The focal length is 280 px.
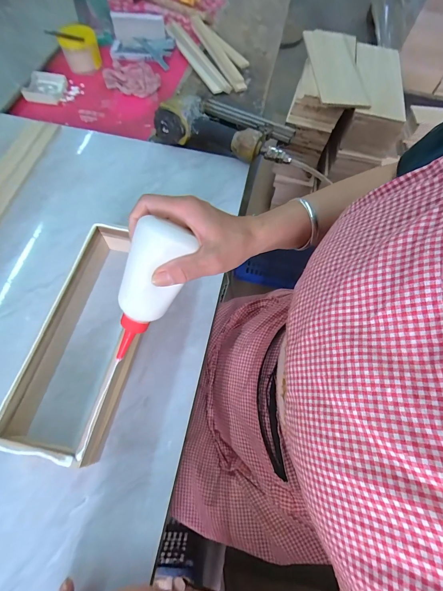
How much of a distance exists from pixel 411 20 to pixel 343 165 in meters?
1.616

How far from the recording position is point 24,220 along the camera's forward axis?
17.81 inches

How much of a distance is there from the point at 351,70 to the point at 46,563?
1101 mm

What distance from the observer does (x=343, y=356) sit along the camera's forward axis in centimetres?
16.2

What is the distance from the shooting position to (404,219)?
17.1 centimetres

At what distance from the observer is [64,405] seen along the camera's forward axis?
341 mm

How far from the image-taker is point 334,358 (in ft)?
0.544

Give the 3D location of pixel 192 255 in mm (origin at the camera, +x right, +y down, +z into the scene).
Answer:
(-27, -37, 260)

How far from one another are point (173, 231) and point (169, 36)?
0.720 meters

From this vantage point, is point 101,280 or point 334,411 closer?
point 334,411

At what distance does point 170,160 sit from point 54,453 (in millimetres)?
479

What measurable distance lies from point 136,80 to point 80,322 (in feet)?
1.849

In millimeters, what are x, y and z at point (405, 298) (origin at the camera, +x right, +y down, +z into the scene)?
(97, 1, 147)

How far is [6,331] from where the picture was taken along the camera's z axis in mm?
380

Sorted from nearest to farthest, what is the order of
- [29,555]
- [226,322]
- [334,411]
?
[334,411] → [29,555] → [226,322]

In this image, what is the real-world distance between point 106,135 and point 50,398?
474mm

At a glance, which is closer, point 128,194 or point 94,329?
point 94,329

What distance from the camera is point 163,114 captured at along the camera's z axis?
1.613ft

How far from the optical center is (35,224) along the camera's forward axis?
1.471 ft

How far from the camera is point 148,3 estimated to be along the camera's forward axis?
0.806m

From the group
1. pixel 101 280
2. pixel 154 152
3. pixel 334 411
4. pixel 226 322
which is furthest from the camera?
pixel 154 152

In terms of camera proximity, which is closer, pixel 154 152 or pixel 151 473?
pixel 151 473

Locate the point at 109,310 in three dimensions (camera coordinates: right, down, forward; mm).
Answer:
(-160, 21, 400)
